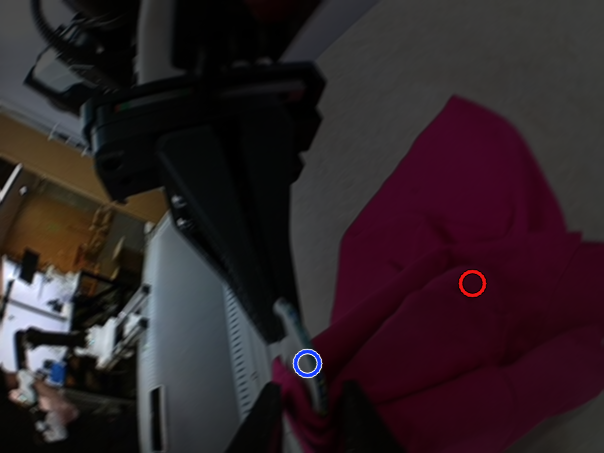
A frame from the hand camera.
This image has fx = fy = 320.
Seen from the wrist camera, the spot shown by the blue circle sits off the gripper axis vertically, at 0.017 metres up.
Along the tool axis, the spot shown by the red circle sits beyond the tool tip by 0.061 metres.
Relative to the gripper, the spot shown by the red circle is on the right.
